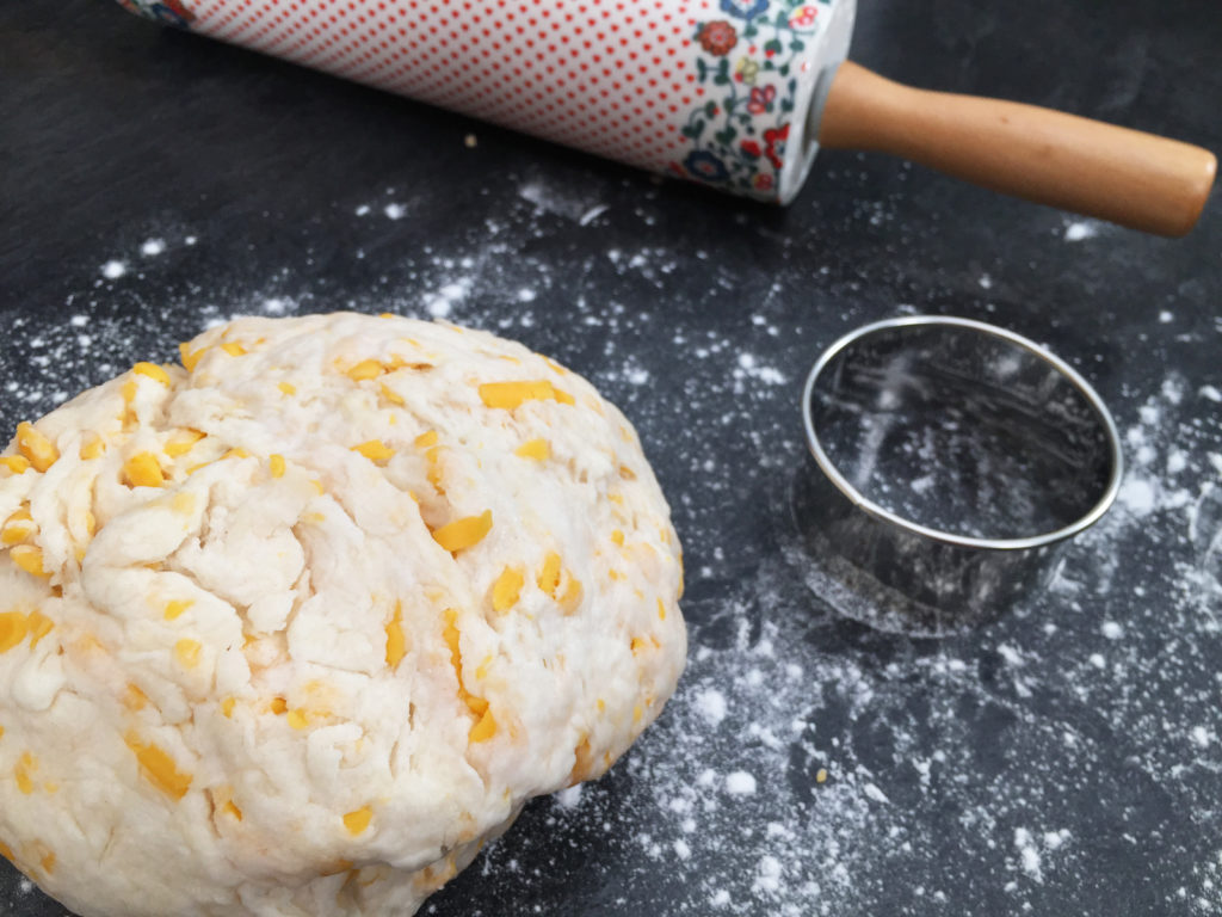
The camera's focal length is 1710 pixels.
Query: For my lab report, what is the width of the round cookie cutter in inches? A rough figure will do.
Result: It measures about 3 inches.
